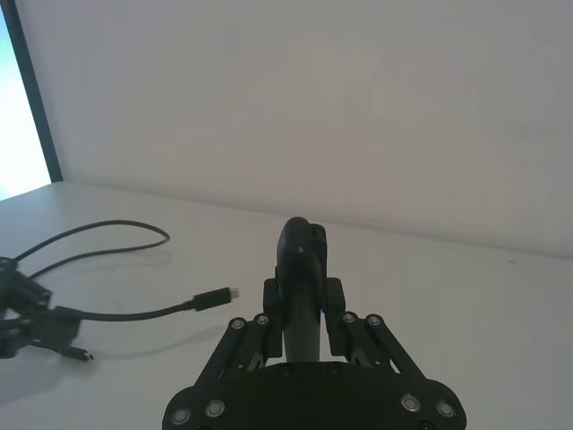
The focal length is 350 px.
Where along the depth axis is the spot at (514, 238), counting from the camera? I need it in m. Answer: about 0.547 meters
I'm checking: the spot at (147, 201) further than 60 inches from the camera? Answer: no
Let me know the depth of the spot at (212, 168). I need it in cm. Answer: about 66.3 centimeters
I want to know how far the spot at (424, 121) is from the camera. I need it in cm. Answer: about 51.3 centimeters
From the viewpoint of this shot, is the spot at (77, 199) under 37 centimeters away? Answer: no
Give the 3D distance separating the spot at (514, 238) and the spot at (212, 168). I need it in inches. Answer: about 20.7 inches
